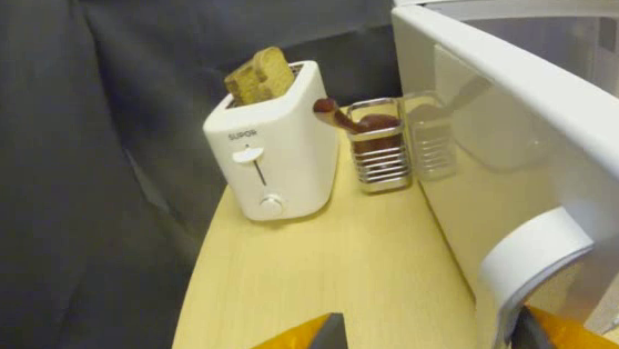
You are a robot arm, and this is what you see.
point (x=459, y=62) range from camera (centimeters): 17.7
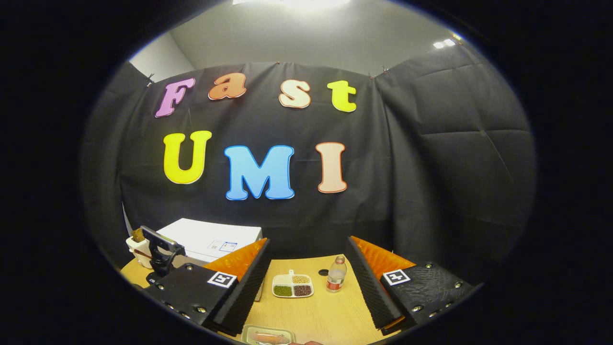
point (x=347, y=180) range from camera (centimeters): 81.9
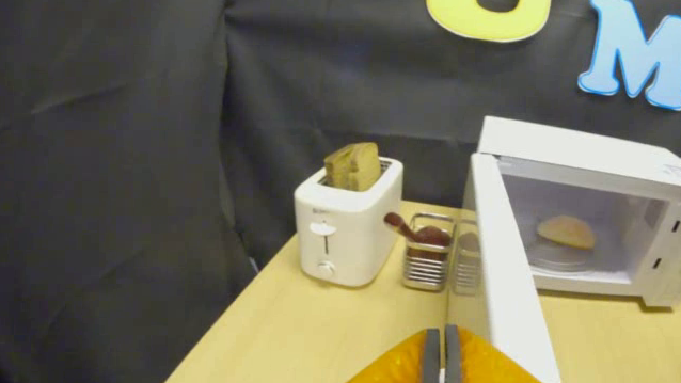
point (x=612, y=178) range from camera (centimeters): 35.2
